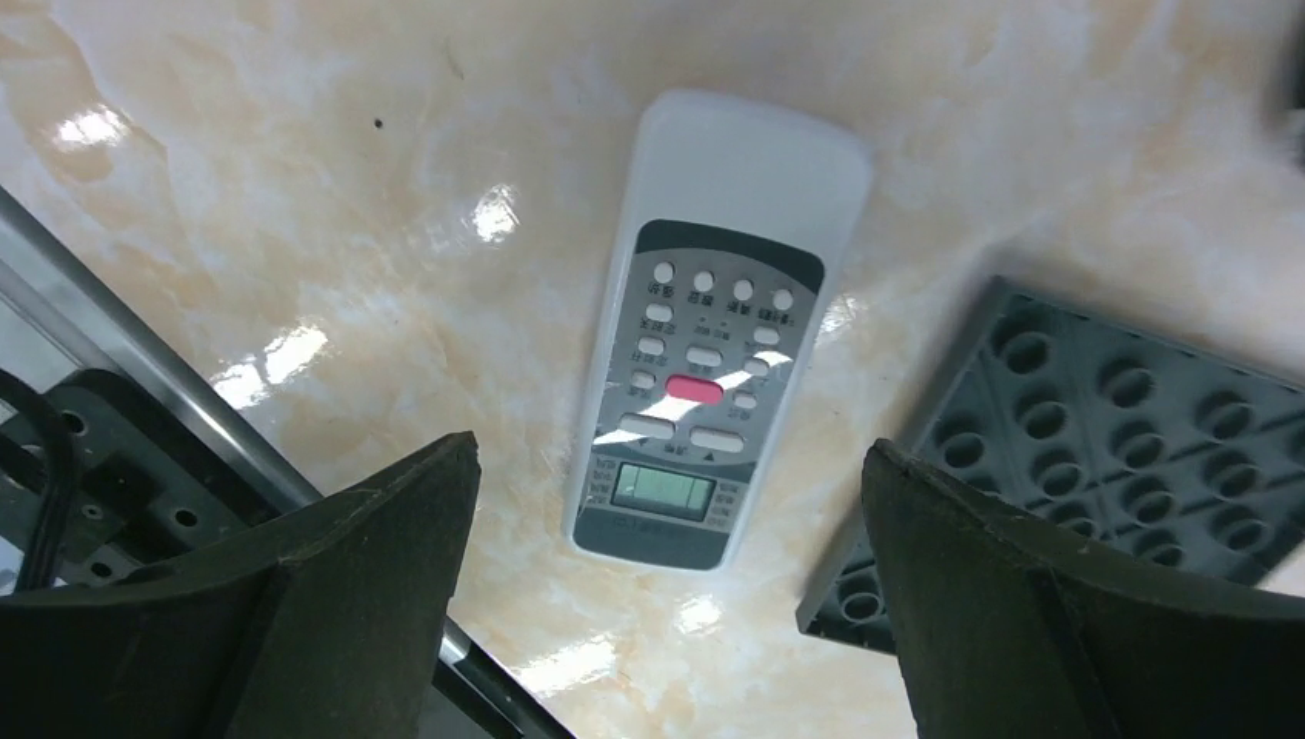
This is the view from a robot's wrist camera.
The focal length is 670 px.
[request] I'm curious how long the white remote control is. Answer in m. Leave out the unit.
[reply] 0.130
[request] What's the actual width across the white remote control, in m? Leave out the unit.
[reply] 0.053
